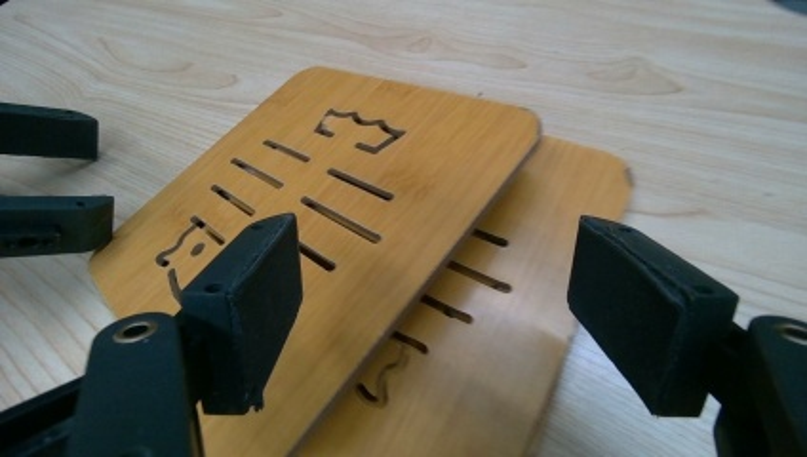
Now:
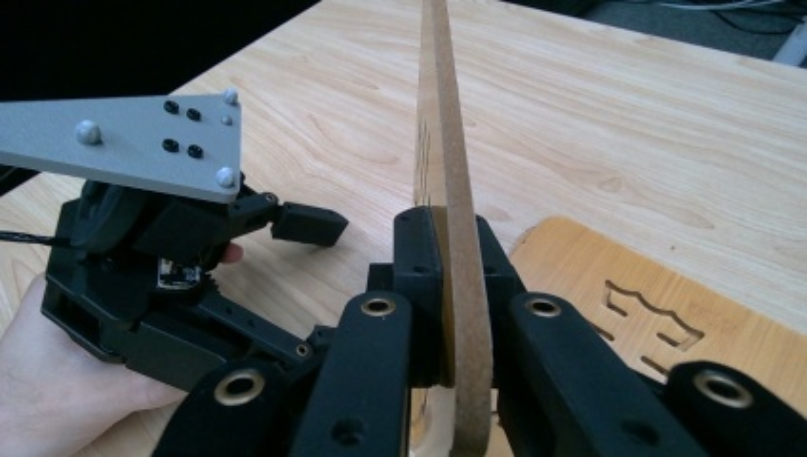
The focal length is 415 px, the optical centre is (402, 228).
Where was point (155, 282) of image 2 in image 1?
moved
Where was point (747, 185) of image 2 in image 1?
[563, 19]
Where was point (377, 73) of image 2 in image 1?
out of view
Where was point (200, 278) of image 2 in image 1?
moved
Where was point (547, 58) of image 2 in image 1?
out of view
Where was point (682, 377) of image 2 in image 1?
on the gripper
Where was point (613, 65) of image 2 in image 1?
out of view
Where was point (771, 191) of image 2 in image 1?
[588, 20]
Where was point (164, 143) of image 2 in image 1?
moved
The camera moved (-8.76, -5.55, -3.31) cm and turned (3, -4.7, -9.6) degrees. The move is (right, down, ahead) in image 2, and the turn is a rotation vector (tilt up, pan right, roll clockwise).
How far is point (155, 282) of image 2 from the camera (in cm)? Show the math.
In image 1: it moved, so can't triangulate
Depth by eye ~ 14.9 cm
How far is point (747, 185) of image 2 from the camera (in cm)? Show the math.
In image 1: (563, 19)
Lens distortion: small
Corrected for the turn = (563, 19) rotated by (-3, 4.7, 9.6) degrees = (631, 71)
Parallax in x = 631 - 747 = -116 px
Pixels from centre = 631 - 402 = 229 px
Depth = (focal length * move right - pixels from centre * move ahead) / parallax = (415 * (-8.76) - 229 * (-3.31)) / (-116) = (-3635.4 - (-757.99)) / (-116) = -2877.41 / (-116) = 24.8 cm
